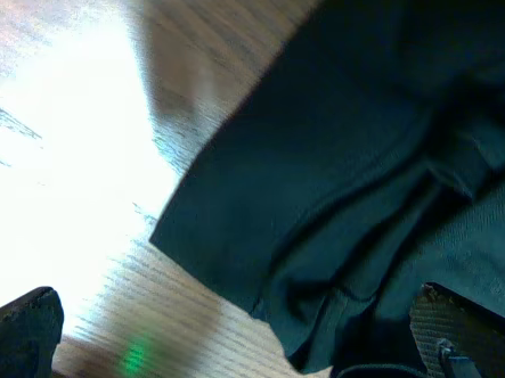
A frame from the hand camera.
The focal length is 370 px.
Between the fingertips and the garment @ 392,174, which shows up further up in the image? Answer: the garment @ 392,174
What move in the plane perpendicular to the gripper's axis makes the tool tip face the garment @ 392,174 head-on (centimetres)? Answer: 6.5 right and 0.5 up
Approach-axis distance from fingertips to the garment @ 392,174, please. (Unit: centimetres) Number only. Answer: 6.6
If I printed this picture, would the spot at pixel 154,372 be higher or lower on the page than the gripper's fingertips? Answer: lower
